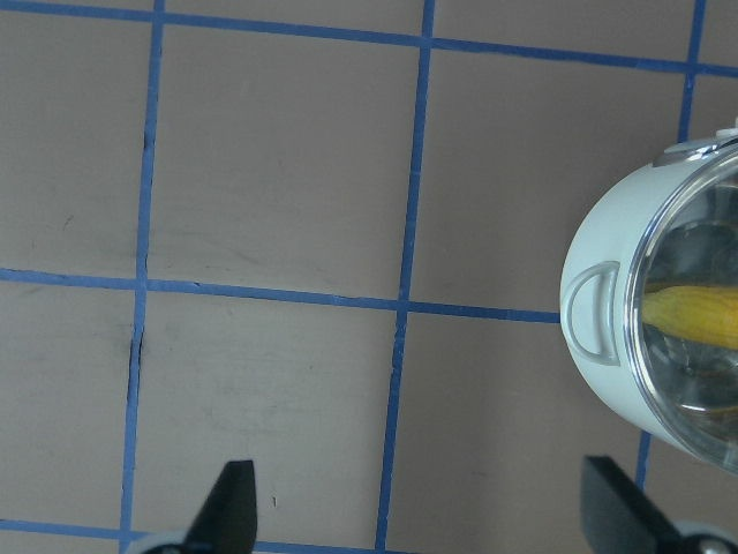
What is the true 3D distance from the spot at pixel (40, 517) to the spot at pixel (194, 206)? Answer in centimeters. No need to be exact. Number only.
33
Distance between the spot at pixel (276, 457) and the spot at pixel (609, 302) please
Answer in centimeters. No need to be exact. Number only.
32
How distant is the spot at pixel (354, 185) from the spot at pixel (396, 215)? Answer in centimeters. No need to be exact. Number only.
5
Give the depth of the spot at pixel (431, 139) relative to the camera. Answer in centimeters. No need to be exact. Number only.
48
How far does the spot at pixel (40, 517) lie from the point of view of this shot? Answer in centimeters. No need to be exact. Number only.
50
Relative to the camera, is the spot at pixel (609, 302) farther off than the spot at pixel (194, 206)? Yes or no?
No.
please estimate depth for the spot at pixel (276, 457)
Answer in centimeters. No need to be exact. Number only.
50
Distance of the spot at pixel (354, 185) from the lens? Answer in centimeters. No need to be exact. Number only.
49
